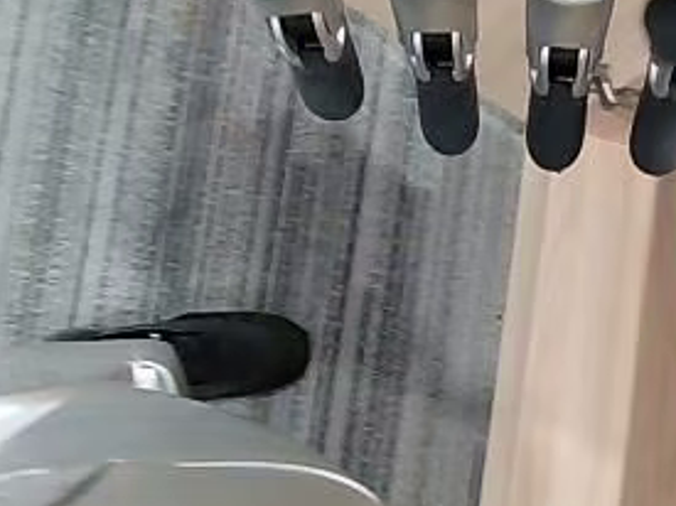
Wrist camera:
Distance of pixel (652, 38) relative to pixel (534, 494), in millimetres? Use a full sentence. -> Pixel (652, 38) lies at a distance from pixel (534, 494) of about 590 millimetres.
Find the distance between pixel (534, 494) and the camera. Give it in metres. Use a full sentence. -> Relative to the camera, pixel (534, 494) sits at a depth of 0.597 metres.
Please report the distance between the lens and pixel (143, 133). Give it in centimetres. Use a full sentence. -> The range from the camera to pixel (143, 133) is 62.0 centimetres.
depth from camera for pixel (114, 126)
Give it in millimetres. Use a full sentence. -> From the lens, pixel (114, 126) is about 616 millimetres away.
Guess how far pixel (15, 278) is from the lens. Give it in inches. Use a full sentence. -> The distance from the camera to pixel (15, 278) is 23.2 inches.
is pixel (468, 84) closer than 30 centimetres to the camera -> Yes.
